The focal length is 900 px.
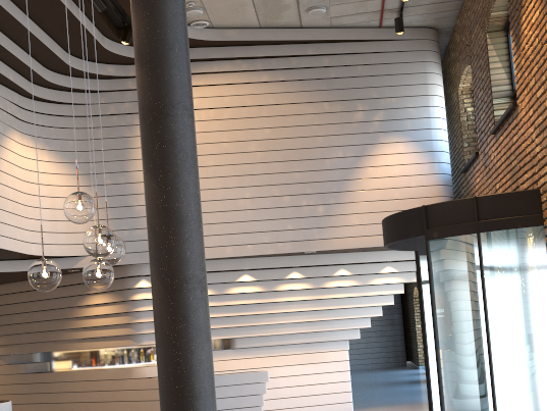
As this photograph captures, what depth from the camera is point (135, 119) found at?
13986mm

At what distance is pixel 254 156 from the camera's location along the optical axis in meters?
14.2

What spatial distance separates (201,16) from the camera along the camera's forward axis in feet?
43.8

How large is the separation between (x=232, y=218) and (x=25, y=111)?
351 centimetres

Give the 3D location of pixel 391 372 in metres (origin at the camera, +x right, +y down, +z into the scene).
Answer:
(3.56, 5.05, 27.23)

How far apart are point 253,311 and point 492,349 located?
5.77 m

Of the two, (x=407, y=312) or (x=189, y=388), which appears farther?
(x=407, y=312)

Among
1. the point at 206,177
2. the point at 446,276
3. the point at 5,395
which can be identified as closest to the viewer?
the point at 446,276

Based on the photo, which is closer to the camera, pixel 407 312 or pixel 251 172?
pixel 251 172

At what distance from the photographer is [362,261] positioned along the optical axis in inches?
594

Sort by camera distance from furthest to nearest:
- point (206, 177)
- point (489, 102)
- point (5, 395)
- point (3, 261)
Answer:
point (5, 395) → point (206, 177) → point (3, 261) → point (489, 102)

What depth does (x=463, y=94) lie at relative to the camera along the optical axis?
1523 cm

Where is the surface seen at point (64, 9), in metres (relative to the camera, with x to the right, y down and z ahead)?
(-2.65, -2.48, 11.46)

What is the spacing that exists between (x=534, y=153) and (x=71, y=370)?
904 centimetres

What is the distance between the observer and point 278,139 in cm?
1427

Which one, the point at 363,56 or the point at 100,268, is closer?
the point at 100,268

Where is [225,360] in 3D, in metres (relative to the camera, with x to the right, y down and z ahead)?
(-0.80, 2.62, 15.07)

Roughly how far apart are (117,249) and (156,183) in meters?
1.38

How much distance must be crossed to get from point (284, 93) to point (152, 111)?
28.0 feet

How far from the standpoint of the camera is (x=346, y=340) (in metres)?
15.7

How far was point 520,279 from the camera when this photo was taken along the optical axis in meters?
9.62

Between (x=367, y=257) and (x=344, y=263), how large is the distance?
38cm

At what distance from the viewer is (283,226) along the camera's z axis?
1407 cm
